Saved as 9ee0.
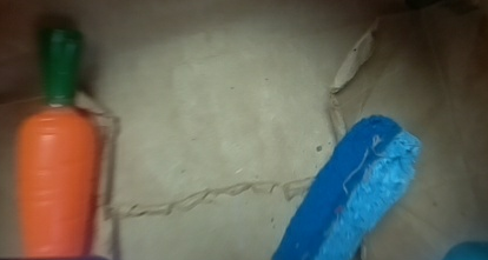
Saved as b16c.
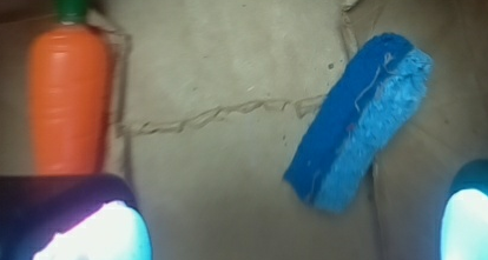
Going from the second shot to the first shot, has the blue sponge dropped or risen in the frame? dropped
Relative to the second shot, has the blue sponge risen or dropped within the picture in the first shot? dropped
